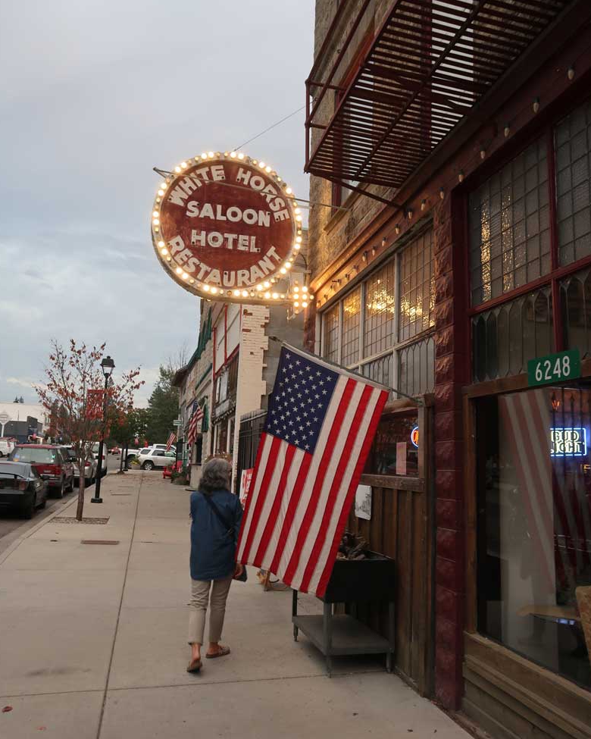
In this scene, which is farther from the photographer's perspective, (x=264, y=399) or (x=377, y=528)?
(x=264, y=399)

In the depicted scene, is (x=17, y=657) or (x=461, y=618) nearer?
(x=461, y=618)

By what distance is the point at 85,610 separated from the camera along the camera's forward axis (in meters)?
7.06

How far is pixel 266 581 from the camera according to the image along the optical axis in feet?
28.1

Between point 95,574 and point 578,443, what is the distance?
277 inches

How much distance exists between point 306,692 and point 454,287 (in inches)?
131

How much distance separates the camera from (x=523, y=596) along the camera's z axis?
4.43 m

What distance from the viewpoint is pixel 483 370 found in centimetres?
483

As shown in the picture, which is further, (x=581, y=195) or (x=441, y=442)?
(x=441, y=442)

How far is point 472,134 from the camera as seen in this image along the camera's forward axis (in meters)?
4.94

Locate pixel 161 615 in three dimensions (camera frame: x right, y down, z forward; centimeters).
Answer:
(-145, 265, 696)

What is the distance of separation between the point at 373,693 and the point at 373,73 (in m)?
4.61

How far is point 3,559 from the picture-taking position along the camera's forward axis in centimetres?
977

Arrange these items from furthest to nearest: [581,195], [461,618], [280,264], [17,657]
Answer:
[280,264]
[17,657]
[461,618]
[581,195]

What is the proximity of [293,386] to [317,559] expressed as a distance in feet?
4.46

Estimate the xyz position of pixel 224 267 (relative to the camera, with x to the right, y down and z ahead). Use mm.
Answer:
(-889, -1284, 8141)

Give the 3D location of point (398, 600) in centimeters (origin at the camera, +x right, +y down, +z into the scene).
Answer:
(88, 198, 554)

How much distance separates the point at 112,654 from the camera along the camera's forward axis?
18.5 ft

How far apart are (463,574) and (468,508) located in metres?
0.47

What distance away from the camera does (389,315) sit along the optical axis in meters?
6.96

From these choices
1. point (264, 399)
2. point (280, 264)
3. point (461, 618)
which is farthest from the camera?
point (264, 399)

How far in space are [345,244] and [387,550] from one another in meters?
3.98

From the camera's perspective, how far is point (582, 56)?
374 cm
